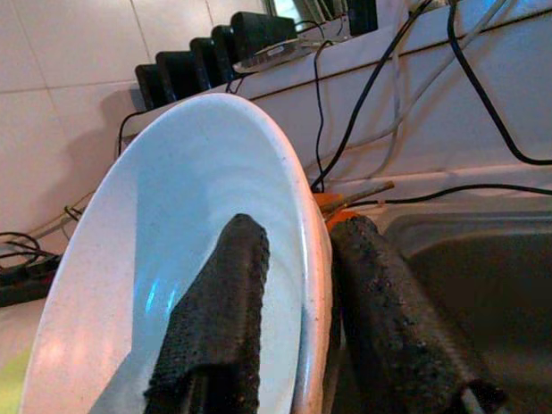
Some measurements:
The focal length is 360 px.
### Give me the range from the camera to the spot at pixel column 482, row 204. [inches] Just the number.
16.9

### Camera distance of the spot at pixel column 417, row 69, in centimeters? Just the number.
43.2

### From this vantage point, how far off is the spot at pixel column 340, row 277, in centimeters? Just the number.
8.0

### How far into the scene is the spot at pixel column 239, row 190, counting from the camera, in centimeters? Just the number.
15.2

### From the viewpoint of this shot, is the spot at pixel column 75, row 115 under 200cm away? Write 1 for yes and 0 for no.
1

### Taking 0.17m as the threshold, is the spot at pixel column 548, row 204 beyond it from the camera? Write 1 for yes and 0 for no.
1

